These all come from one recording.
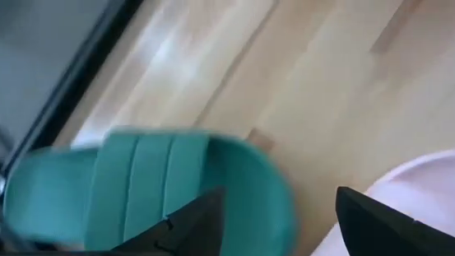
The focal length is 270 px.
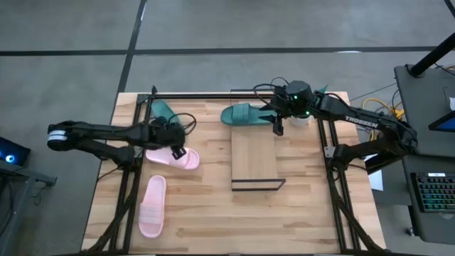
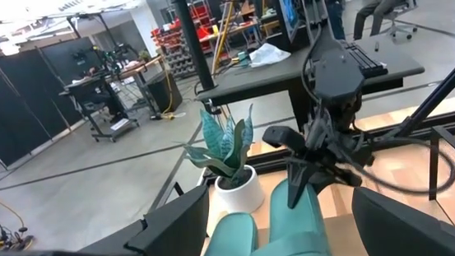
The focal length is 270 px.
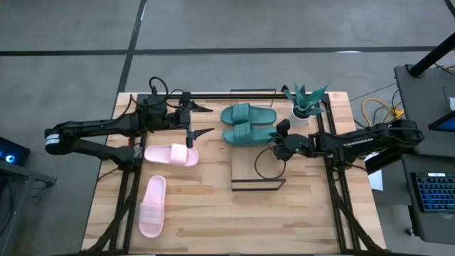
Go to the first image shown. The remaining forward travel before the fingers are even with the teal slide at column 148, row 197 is 2.0 inches.
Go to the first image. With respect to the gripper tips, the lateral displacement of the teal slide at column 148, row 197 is 3.1 inches left.
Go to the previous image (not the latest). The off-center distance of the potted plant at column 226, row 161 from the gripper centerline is 2.8 inches left.
